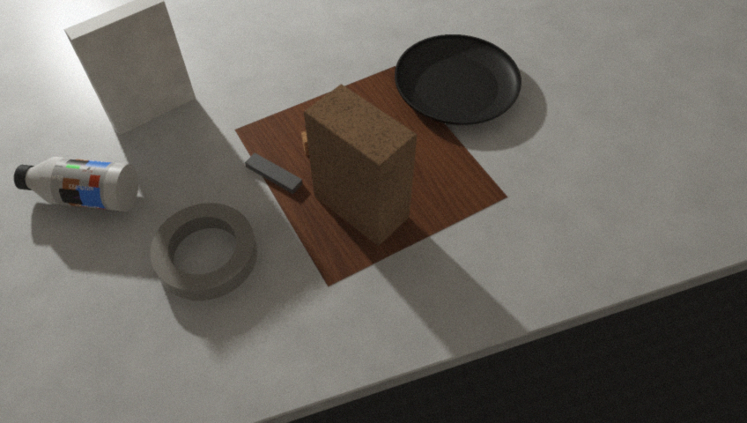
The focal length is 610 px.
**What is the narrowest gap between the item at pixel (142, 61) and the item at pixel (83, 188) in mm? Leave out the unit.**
72

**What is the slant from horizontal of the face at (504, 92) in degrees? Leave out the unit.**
18

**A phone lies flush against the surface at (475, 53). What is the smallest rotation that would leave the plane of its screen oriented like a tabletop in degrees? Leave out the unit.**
20

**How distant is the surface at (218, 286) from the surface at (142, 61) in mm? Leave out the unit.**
306

